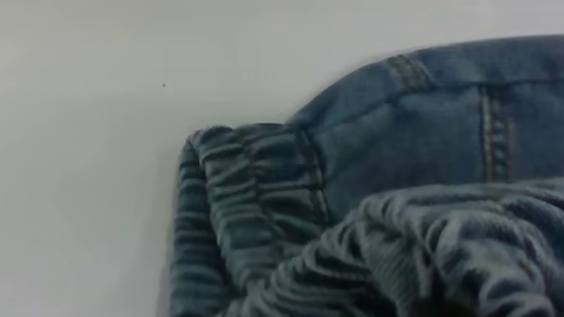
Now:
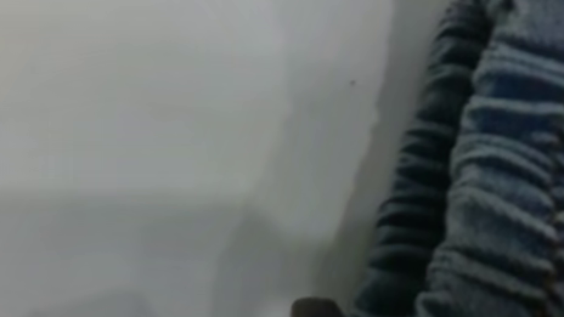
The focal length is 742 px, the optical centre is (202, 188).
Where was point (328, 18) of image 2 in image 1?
[125, 66]
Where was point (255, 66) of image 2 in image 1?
[82, 97]
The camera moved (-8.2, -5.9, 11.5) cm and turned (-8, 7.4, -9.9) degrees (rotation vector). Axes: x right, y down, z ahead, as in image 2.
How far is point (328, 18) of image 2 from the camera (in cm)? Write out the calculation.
Match in image 1: (125, 66)
Lens distortion: small
With the camera's turn undone = (125, 66) rotated by (8, -7.4, 9.9) degrees = (55, -68)
Shift in x = 55 - 328 = -273 px
Pixels from centre = 55 - 202 = -147 px
Depth = (focal length × move right - pixels from centre × move ahead) / shift = (742 × (-8.2) - (-147) × 11.5) / (-273) = (-6084.4 - (-1690.5)) / (-273) = -4393.9 / (-273) = 16.1 cm
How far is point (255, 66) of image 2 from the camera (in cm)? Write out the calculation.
Match in image 1: (82, 97)
Lens distortion: small
With the camera's turn undone = (82, 97) rotated by (8, -7.4, 9.9) degrees = (4, -44)
Shift in x = 4 - 255 = -251 px
Pixels from centre = 4 - 202 = -198 px
Depth = (focal length × move right - pixels from centre × move ahead) / shift = (742 × (-8.2) - (-198) × 11.5) / (-251) = (-6084.4 - (-2277)) / (-251) = -3807.4 / (-251) = 15.2 cm
